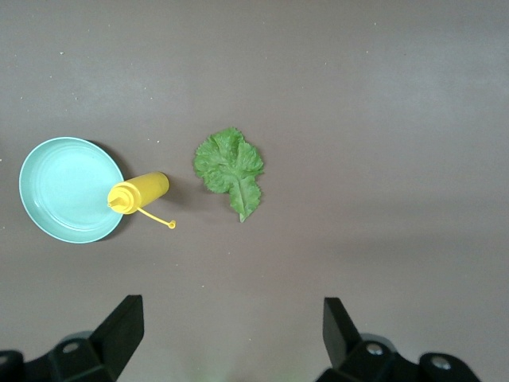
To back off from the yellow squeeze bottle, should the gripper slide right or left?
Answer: right
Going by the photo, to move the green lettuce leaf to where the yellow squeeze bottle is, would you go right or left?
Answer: left
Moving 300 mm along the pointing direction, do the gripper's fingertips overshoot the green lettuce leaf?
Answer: no
